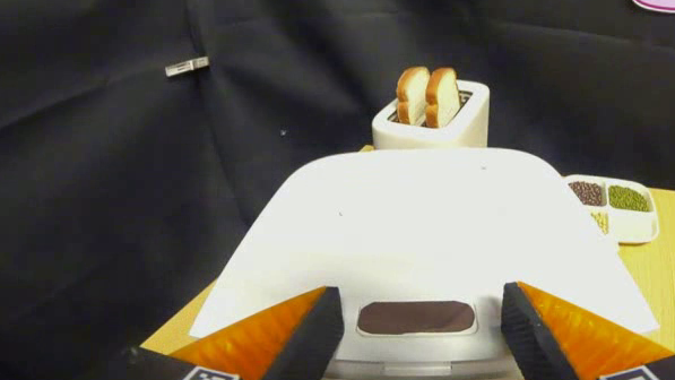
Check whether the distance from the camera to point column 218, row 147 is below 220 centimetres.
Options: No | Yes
Yes
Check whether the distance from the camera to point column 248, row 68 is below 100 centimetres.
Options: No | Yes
Yes
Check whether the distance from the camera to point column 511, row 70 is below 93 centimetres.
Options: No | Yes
Yes
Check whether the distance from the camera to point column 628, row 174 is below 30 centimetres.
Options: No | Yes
No
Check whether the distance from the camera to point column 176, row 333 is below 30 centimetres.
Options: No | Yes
No
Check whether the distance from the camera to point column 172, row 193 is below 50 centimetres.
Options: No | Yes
No
